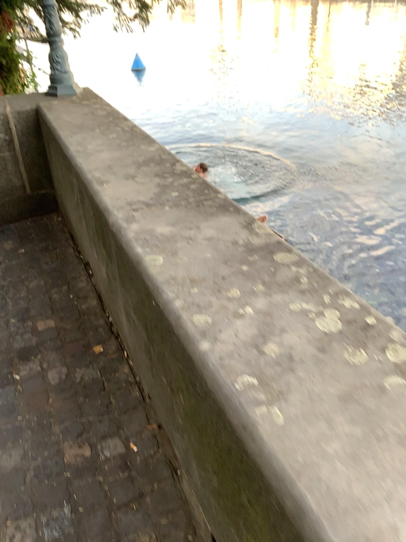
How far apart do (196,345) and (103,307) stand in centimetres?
144

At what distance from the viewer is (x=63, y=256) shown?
9.36 feet

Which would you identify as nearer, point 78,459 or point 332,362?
point 332,362

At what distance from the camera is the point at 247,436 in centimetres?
79

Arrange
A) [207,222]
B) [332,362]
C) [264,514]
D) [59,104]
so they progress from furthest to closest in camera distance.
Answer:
[59,104], [207,222], [332,362], [264,514]

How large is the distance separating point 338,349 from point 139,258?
2.02ft

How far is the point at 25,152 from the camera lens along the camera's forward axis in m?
3.13

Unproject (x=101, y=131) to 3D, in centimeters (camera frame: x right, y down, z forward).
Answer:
(-54, -73, 240)

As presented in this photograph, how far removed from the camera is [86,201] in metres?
1.95

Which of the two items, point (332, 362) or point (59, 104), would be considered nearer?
point (332, 362)

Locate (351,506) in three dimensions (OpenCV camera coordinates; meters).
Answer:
(0.22, 0.35, 0.66)

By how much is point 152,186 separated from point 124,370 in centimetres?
78

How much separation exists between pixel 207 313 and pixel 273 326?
0.51 feet

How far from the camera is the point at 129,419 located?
1.71 meters

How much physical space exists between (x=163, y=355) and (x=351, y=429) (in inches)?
22.6

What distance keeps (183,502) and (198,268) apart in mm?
745

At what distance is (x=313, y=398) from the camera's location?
33.0 inches

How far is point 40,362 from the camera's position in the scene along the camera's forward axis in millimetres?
2012

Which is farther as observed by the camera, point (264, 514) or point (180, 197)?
point (180, 197)

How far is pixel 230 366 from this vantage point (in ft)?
3.01

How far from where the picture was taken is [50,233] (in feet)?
10.3

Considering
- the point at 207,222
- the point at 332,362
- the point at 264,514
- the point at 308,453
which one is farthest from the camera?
the point at 207,222

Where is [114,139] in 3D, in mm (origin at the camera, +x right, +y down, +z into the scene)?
(-448, -648, 2266)
